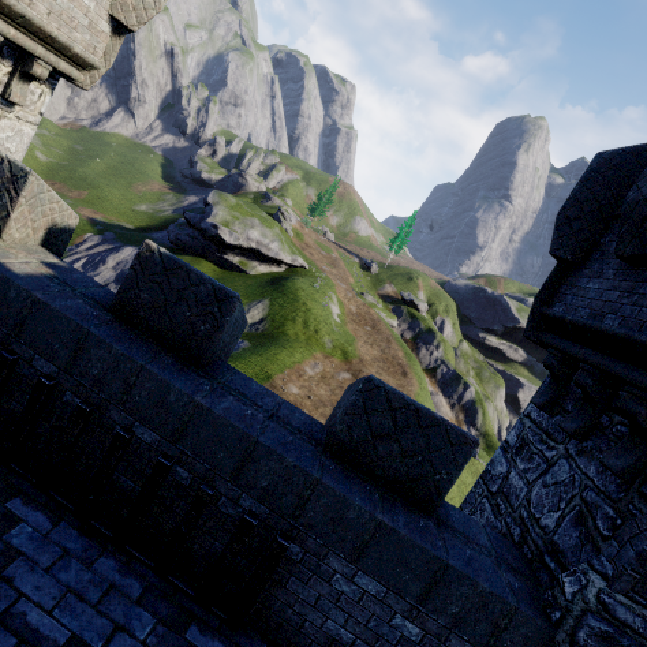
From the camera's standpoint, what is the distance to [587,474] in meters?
5.23

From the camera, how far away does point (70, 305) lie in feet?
15.3

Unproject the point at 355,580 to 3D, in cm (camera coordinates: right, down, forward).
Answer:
(28, 244, 450)

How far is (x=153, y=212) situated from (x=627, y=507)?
68.0 meters

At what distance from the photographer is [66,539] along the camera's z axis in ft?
14.0

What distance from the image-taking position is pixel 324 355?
38.4 metres

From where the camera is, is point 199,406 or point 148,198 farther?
point 148,198

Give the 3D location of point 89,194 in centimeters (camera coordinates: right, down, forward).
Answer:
(-3389, -1873, 5925)

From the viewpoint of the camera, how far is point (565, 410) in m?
6.24

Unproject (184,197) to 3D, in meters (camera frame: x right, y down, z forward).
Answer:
(-23.20, -21.16, 69.29)

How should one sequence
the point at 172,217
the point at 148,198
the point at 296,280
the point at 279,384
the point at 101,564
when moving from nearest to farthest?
the point at 101,564, the point at 279,384, the point at 296,280, the point at 172,217, the point at 148,198

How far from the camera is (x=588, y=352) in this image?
5.63 m

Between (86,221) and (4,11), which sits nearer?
(4,11)

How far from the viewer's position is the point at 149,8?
23.7ft

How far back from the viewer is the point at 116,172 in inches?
2685

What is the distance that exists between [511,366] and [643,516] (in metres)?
76.2

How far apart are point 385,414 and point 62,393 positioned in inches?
137

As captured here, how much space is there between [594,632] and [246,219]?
46424 millimetres

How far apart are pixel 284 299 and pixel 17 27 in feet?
116

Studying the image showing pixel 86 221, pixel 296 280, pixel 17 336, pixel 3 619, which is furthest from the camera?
pixel 86 221

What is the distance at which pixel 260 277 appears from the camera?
149ft

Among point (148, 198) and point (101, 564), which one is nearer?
point (101, 564)

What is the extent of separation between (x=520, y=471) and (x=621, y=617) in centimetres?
231
